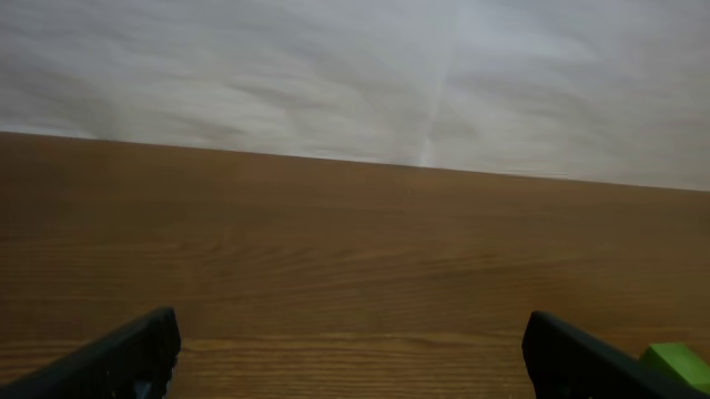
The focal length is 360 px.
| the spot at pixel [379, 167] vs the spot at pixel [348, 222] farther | spot at pixel [379, 167] |
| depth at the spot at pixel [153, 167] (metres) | 0.529 |
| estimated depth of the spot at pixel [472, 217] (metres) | 0.541 |
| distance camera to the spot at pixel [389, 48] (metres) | 0.571 |
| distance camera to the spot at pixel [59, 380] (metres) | 0.063 |
